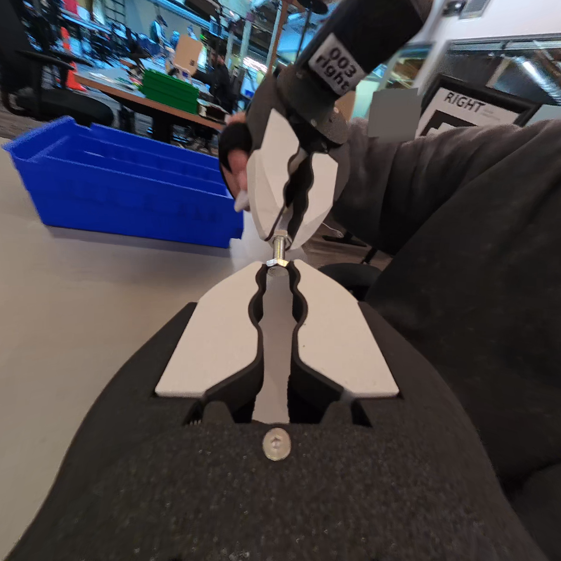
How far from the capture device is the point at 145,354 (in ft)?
0.239

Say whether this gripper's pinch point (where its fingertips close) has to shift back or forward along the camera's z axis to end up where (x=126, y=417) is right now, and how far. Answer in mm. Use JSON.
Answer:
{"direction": "back", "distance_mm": 86}

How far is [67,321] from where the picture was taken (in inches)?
9.59

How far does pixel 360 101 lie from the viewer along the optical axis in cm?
459.3

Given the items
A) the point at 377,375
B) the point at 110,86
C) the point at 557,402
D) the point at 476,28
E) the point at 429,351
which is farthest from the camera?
the point at 476,28

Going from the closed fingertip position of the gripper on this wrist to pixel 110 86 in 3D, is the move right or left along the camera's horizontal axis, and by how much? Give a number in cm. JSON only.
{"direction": "left", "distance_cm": 90.4}

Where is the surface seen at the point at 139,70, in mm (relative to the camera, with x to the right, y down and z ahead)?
(-1063, -1586, 1779)

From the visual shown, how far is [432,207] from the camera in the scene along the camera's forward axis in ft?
1.200

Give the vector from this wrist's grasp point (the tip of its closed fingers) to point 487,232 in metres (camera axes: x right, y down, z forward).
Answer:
(0.253, -0.049, 0.144)

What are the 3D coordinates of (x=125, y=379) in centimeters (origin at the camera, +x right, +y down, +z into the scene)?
(-4.3, 2.8, 6.5)

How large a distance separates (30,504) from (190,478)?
0.673ft

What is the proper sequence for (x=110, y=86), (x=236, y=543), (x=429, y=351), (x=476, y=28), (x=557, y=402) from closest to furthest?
1. (x=236, y=543)
2. (x=557, y=402)
3. (x=429, y=351)
4. (x=110, y=86)
5. (x=476, y=28)

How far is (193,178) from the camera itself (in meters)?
0.518

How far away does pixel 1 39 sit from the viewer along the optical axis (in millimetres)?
1251

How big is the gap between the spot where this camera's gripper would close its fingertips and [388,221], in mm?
341

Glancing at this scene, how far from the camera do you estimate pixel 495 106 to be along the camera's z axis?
560 millimetres

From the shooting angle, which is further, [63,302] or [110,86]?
[110,86]

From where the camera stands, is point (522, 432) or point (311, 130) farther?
point (522, 432)

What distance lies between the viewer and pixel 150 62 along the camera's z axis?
2891 millimetres

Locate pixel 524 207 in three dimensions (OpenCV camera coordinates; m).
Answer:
(0.277, -0.082, 0.267)

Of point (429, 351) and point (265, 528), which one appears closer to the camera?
point (265, 528)

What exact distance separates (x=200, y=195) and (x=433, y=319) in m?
0.378

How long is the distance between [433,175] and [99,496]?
446 millimetres

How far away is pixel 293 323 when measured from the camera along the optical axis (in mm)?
350

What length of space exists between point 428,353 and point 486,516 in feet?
1.054

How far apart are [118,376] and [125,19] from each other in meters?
7.430

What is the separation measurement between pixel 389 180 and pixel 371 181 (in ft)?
0.090
